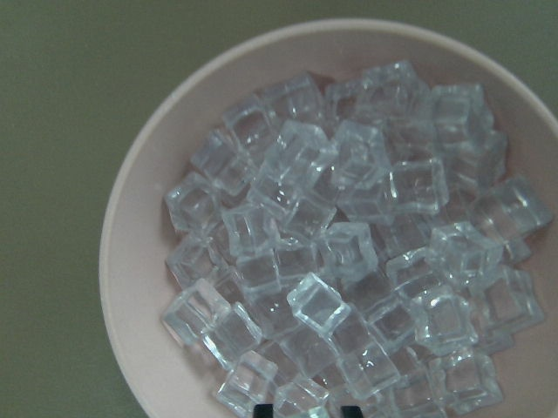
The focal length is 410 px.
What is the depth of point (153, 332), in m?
0.195
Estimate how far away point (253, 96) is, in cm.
19.0
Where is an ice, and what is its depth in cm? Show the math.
Pixel: (198, 308)
Edges: (171, 334), (216, 292)
Apparent span = √((216 − 171)² + (334 − 292)²) = 62 px
Actual span ≈ 3.0 cm
Distance from the camera = focal length × actual span / apparent span = 410 × 3.0 / 62 = 19.8 cm
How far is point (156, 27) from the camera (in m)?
0.252
